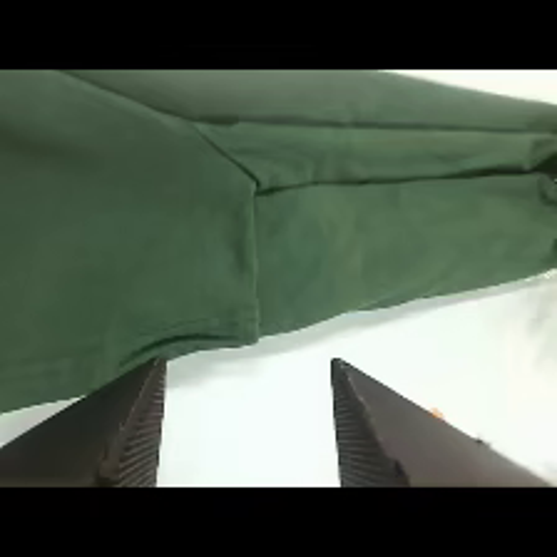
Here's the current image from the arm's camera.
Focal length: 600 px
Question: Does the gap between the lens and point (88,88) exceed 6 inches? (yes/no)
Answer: yes

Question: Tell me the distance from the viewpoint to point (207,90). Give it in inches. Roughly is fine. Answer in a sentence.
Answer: In this image, the depth of point (207,90) is roughly 13 inches.

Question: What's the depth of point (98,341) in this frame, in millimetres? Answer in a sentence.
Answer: Point (98,341) sits 292 millimetres from the camera.

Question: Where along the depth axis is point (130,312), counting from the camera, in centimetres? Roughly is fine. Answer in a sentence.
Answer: Point (130,312) has a depth from the camera of 30 centimetres.

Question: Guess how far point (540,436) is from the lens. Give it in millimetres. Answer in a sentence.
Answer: Relative to the camera, point (540,436) sits at a depth of 561 millimetres.

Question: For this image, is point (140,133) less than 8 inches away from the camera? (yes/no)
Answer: no

